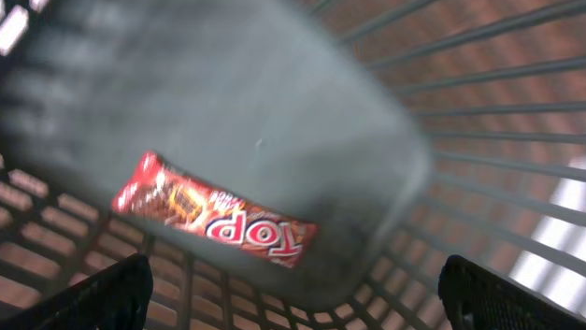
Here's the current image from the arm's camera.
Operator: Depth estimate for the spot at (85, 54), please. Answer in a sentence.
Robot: The camera is separated from the spot at (85, 54) by 22.1 centimeters.
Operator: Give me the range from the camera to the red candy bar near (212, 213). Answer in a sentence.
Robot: From the look of it, the red candy bar near (212, 213) is 26.5 centimeters from the camera.
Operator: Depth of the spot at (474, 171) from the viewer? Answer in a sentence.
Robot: The estimated depth of the spot at (474, 171) from the camera is 29.3 centimeters.
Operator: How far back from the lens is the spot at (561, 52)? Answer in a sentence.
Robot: The camera's distance to the spot at (561, 52) comes out to 15.9 centimeters.
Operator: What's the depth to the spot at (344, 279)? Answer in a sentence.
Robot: From the look of it, the spot at (344, 279) is 32.9 centimeters from the camera.
